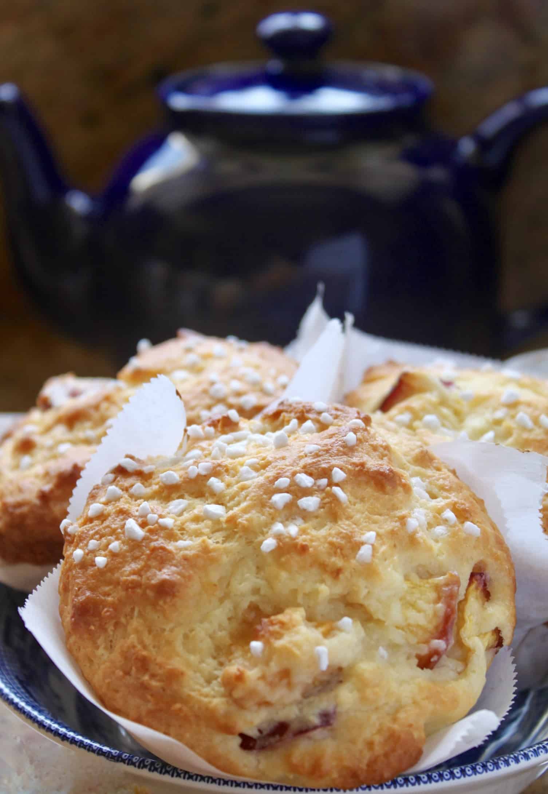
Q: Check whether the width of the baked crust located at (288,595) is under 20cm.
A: Yes
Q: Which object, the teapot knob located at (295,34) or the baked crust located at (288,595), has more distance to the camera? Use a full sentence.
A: For the teapot knob located at (295,34) versus the baked crust located at (288,595), the deeper object is the teapot knob.
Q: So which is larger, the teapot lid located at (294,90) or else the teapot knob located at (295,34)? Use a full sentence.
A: Between the teapot lid located at (294,90) and the teapot knob located at (295,34), the one that would be longer end to end is the teapot lid.
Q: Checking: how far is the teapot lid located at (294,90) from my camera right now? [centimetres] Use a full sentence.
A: The distance from the camera to the teapot lid located at (294,90) is 50cm.
